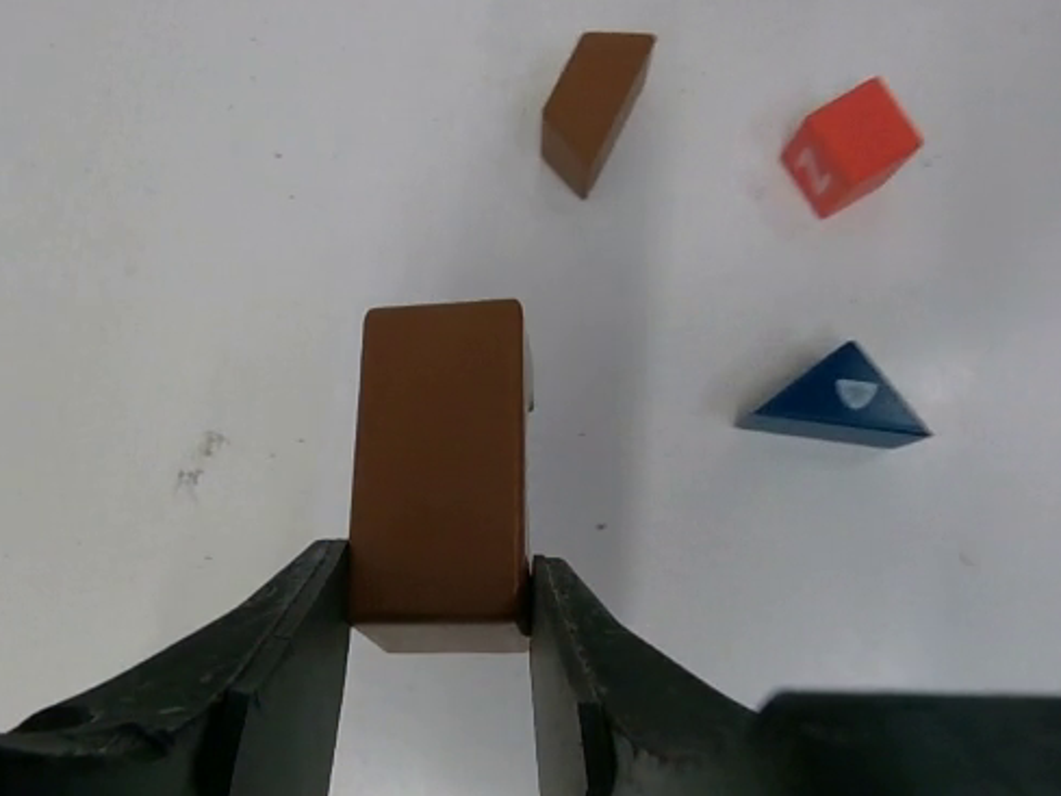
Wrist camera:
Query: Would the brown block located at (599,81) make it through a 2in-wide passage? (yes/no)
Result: Yes.
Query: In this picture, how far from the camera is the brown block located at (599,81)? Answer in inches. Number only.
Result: 11.5
